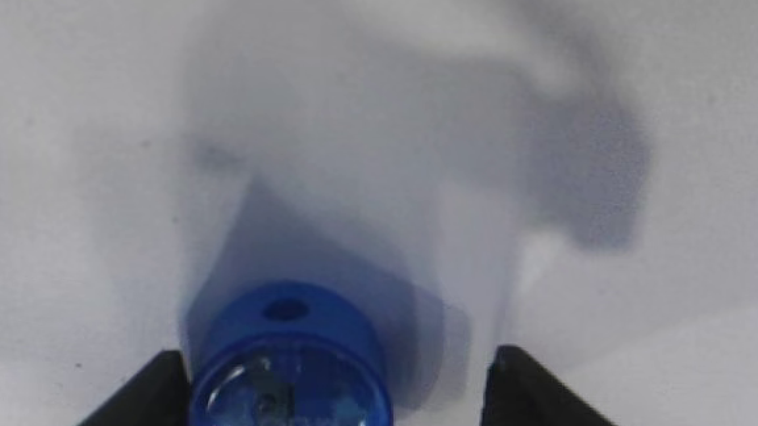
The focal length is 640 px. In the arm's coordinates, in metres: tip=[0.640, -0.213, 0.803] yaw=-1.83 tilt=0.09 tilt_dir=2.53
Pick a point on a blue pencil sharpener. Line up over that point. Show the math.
Blue pencil sharpener: at (291, 408)
Where the gripper would land: (332, 367)
Offset right in the image: about -0.007 m
Offset up in the image: about 0.002 m
Image right, in the arm's axes = (cos(yaw), sin(yaw)) = (cos(-1.83), sin(-1.83)) = (-0.256, -0.967)
Image up, in the arm's axes = (-sin(yaw), cos(yaw)) = (0.967, -0.256)
Move = offset right * image right + offset up * image up = -0.007 * (-0.256, -0.967) + 0.002 * (0.967, -0.256) = (0.004, 0.006) m
Goal = tip + move = (0.640, -0.213) + (0.004, 0.006) = (0.644, -0.207) m
Length of the move = sqrt(0.004^2 + 0.006^2) = 0.007 m
Lined up to begin with (within 0.02 m)? 0.007 < 0.02, so yes
